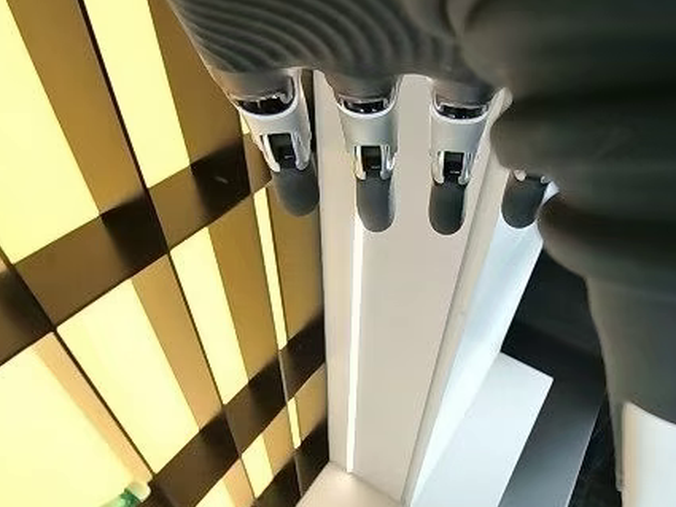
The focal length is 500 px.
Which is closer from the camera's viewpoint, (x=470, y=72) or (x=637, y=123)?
(x=637, y=123)

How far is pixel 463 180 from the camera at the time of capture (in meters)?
0.177

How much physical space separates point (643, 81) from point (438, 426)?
966mm

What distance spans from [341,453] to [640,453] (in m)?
1.221

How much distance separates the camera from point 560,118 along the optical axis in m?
0.060

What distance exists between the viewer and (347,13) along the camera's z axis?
82 millimetres

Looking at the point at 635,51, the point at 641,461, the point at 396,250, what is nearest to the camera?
the point at 635,51

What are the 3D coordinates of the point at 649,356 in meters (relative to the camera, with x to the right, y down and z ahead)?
(0.044, 0.015, 0.065)

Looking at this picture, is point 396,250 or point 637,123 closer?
point 637,123

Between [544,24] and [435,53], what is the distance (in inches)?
1.32

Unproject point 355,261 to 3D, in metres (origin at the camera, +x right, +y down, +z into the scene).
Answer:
(0.030, 0.014, 0.827)

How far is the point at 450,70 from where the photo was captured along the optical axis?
0.093 m

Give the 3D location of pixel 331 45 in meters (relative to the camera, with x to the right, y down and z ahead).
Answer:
(-0.001, -0.035, 0.091)

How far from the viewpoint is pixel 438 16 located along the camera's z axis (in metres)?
0.070

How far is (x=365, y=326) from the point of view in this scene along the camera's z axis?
0.897 metres

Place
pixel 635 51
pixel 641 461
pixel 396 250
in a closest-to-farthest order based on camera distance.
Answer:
pixel 635 51
pixel 641 461
pixel 396 250

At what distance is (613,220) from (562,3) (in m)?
0.026

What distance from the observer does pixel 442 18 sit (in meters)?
0.070

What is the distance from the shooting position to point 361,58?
9.2cm

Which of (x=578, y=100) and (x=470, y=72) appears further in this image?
(x=470, y=72)

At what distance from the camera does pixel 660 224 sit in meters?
0.058
